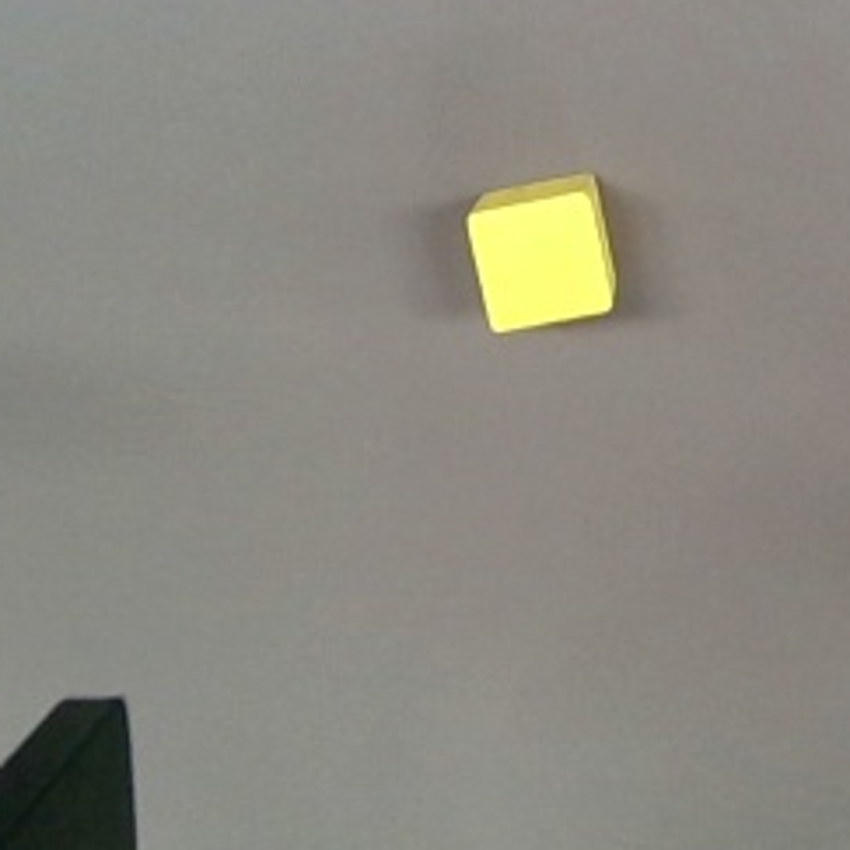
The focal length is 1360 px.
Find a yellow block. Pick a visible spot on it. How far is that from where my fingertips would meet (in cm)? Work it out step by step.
Where the fingertips would meet: pixel (542, 743), depth: about 16.4 cm
Yellow block: pixel (533, 236), depth: about 52.6 cm
Forward = object depth - fingertip depth = 52.6 - 16.4 = 36.2 cm
Right of the fingertips: about -2.7 cm
Down from the fingertips: about -6.5 cm
Distance = sqrt(forward^2 + right^2 + down^2) = sqrt(36.2^2 + (-2.7)^2 + (-6.5)^2) = 36.9 cm
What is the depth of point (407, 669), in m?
0.62
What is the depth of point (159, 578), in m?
0.61
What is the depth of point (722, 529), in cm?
60.5
